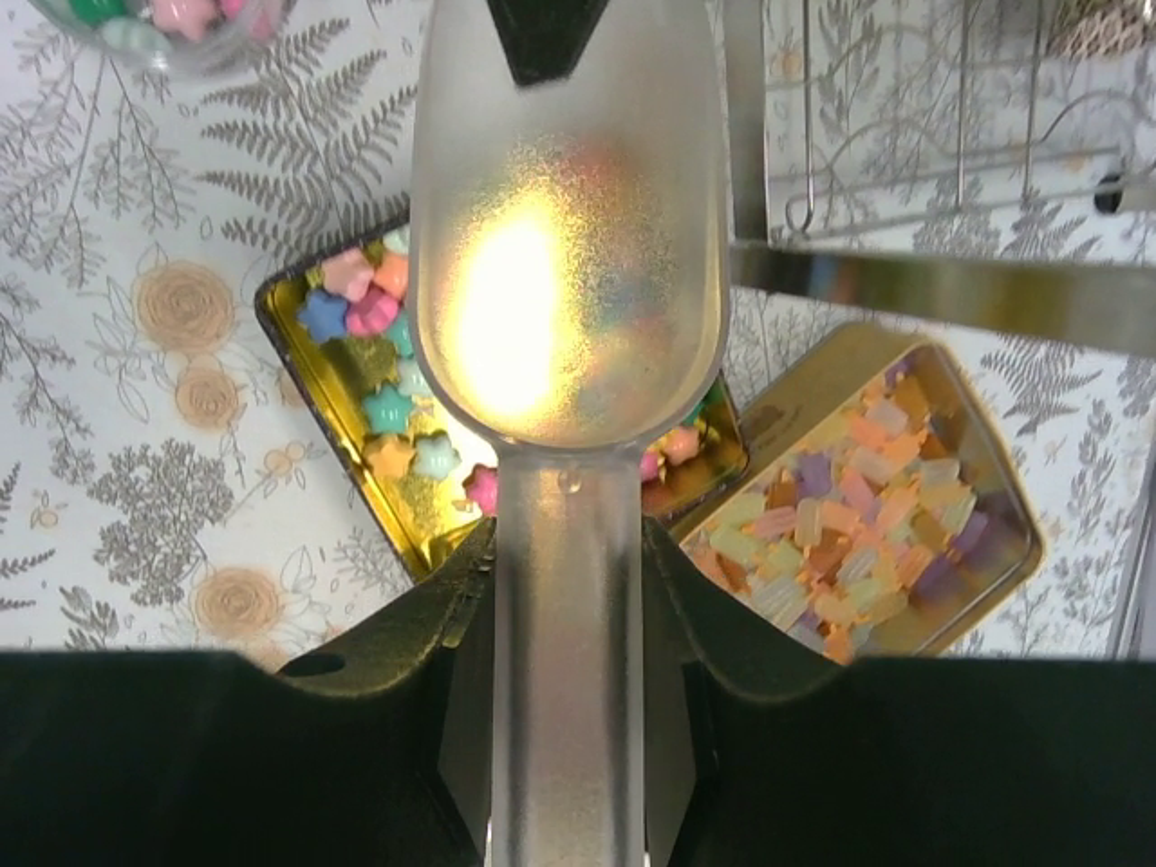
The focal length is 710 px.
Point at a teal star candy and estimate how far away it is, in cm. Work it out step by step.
Position in the image: (387, 407)
Endpoints: (363, 410), (412, 410)
Size in the image = 412 - 363 = 49 px
Actual size ~ 2.2 cm
Distance from the camera = focal length * actual size / size in the image = 710 * 2.2 / 49 = 31.9 cm
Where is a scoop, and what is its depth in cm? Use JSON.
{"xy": [568, 302], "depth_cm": 11.3}
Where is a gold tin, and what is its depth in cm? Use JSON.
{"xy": [860, 351], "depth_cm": 36.7}
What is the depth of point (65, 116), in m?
0.277
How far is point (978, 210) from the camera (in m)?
0.398
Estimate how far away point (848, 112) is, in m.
0.361
